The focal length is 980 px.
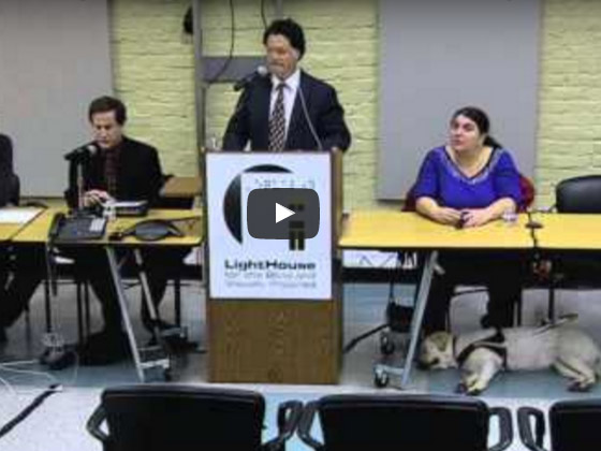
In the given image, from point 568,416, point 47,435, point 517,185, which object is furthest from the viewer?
point 517,185

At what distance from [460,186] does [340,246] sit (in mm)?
730

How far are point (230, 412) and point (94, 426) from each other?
1.32 feet

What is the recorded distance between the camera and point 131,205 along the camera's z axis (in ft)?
14.1

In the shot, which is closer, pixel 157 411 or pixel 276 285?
pixel 157 411

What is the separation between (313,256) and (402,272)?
1.50 meters

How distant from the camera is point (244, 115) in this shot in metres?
4.39

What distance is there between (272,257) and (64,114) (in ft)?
6.89

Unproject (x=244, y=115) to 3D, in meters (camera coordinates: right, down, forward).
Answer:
(-0.25, -0.49, 4.39)

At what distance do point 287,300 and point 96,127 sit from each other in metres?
1.23

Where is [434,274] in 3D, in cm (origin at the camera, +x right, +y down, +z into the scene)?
(56, 20, 410)

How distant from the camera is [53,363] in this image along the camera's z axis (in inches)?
168

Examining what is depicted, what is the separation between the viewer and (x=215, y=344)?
4.07 m

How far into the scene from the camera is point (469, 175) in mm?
4321

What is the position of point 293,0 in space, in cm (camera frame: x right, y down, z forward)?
(-4, -121, 527)

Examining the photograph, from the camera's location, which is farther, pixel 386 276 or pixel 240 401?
pixel 386 276

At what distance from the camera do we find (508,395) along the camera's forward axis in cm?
398

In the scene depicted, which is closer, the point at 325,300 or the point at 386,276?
the point at 325,300

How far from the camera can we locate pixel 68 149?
5.52m

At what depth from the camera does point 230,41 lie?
5.33 metres

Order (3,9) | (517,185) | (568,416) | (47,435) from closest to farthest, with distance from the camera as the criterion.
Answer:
(568,416), (47,435), (517,185), (3,9)

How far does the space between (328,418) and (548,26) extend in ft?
11.3

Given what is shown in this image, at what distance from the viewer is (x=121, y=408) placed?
7.67 feet
